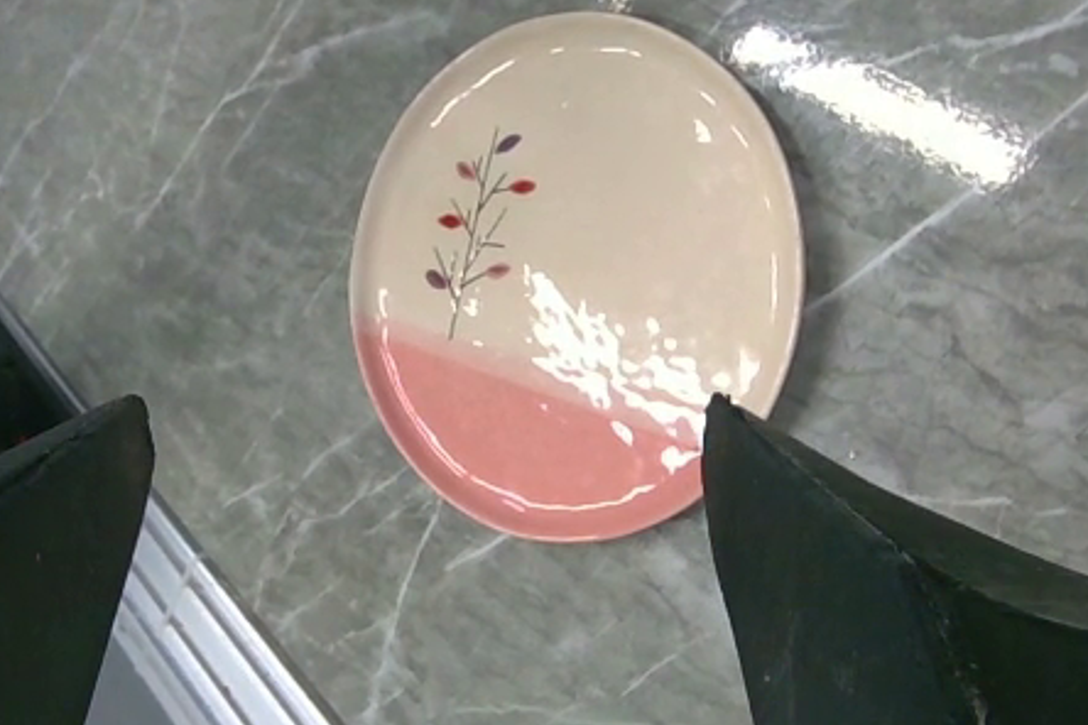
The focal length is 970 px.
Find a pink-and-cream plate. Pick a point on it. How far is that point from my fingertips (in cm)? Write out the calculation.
Where the fingertips would meet: at (419, 422), depth ≈ 14.9 cm
Pink-and-cream plate: at (574, 265), depth ≈ 38.4 cm
Forward = object depth - fingertip depth = 38.4 - 14.9 = 23.5 cm
Right of the fingertips ≈ 5.3 cm
Down from the fingertips ≈ -3.3 cm
Distance = √(forward² + right² + down²) = √(23.5² + 5.3² + (-3.3)²) = 24.3 cm
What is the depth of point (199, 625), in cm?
53.0
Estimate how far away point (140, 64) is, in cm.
58.6
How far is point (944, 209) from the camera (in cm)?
30.9
